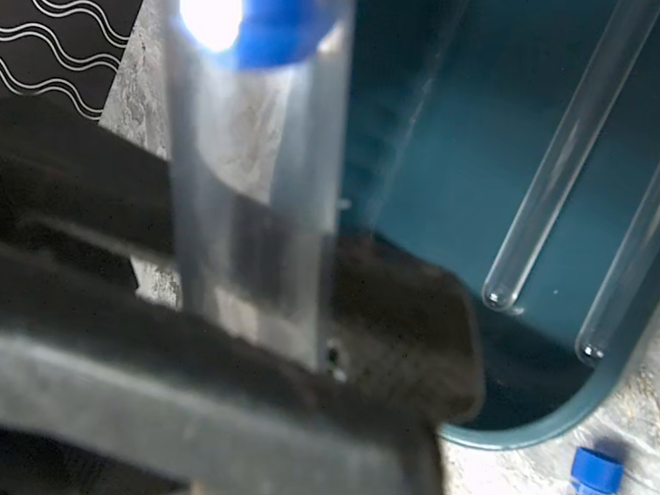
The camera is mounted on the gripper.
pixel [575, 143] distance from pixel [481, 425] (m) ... 0.12
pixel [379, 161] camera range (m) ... 0.31
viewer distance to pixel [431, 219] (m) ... 0.29
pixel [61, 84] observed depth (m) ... 0.58
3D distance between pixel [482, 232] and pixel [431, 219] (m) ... 0.03
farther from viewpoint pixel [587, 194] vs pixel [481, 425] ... pixel [587, 194]
